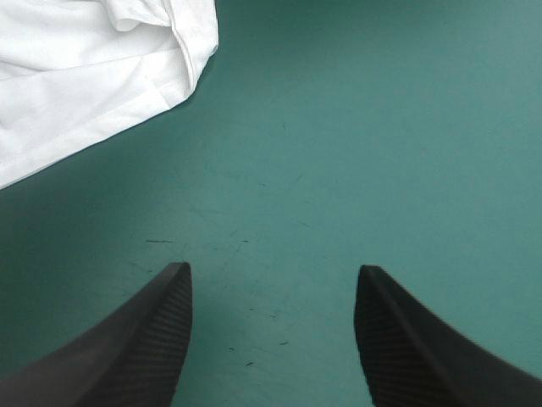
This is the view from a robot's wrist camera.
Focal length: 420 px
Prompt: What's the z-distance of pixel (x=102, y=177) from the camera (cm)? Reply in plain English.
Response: The camera is separated from pixel (x=102, y=177) by 36.5 centimetres.

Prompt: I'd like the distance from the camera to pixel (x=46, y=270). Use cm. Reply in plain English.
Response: From the lens, pixel (x=46, y=270) is about 33.8 centimetres away.

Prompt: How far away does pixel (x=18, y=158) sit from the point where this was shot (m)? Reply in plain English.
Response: Seen from the camera, pixel (x=18, y=158) lies at a depth of 0.352 metres.

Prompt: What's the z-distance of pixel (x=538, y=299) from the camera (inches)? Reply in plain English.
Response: The camera sees pixel (x=538, y=299) at a depth of 16.3 inches.

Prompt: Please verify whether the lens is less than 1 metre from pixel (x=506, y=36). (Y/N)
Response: Y

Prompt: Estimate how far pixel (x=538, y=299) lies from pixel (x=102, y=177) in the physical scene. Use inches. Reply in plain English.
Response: As the crow flies, pixel (x=102, y=177) to pixel (x=538, y=299) is 16.9 inches.

